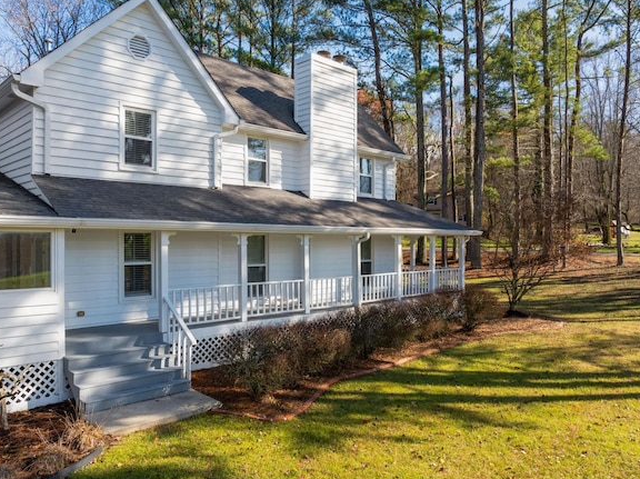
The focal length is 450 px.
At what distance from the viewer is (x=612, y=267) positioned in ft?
84.1

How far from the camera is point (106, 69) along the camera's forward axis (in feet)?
32.0

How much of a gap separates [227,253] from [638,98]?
28214 mm

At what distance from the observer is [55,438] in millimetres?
6127

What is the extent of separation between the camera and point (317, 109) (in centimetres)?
1406

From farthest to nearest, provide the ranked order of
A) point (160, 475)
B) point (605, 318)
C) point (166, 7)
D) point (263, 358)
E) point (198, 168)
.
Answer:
point (166, 7) → point (605, 318) → point (198, 168) → point (263, 358) → point (160, 475)

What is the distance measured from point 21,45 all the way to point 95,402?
84.8 ft

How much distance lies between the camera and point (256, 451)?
581 centimetres

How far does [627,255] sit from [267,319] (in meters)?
31.2

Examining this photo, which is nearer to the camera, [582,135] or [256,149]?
[256,149]

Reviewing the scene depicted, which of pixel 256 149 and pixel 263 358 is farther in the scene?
pixel 256 149

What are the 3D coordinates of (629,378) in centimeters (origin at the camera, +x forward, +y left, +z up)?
(882, -610, -274)

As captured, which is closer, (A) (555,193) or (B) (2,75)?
(A) (555,193)

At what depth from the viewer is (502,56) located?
72.8 ft

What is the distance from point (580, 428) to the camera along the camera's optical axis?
6.62 meters

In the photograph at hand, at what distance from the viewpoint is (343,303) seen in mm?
12552

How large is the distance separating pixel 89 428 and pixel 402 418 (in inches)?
174

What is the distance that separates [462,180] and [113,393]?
32147 millimetres

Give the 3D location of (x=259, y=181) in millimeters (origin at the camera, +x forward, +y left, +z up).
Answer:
(13103, 1766, 1686)

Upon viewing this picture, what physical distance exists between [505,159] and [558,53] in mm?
6793

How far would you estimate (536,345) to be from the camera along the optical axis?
11.2 metres

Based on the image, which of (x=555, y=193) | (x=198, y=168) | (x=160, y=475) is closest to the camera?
(x=160, y=475)

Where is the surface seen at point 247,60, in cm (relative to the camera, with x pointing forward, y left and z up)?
(2575, 417, 1025)
